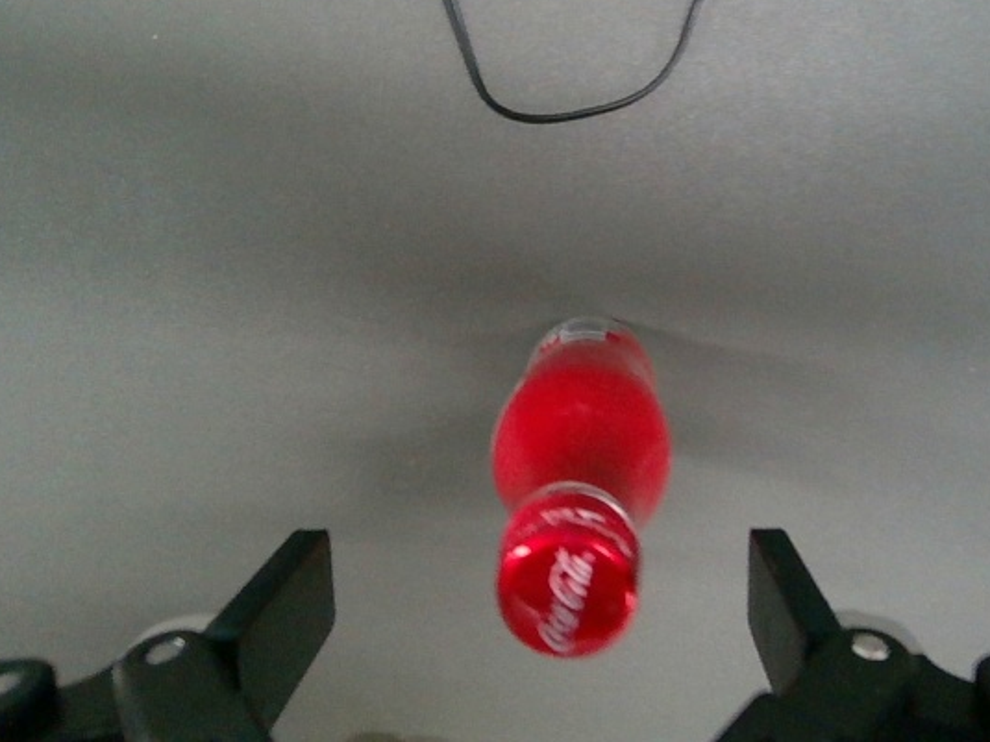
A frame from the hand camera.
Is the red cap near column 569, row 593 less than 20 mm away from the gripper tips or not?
no
